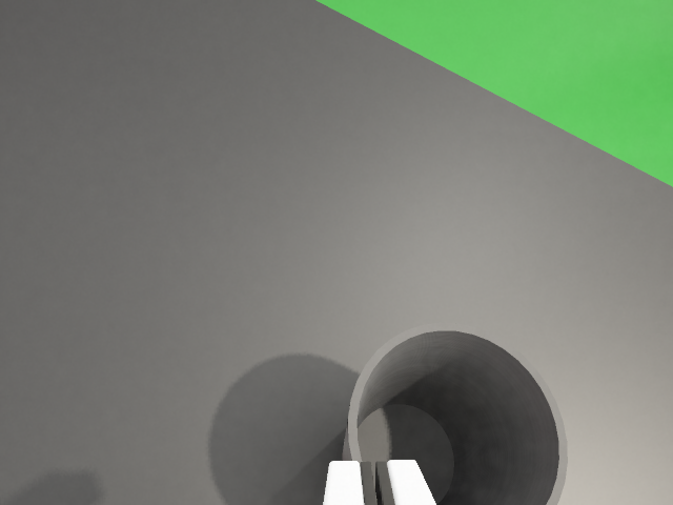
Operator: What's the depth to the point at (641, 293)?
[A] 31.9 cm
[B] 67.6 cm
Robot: A
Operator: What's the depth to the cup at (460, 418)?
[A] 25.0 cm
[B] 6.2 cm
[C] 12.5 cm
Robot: A
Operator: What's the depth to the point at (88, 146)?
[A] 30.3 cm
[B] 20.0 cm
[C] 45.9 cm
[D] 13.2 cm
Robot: A
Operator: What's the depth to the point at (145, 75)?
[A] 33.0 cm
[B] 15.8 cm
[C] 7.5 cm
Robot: A
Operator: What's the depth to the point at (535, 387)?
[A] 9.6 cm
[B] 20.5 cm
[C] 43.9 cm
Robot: B
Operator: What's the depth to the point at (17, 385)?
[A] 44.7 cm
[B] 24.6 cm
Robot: B
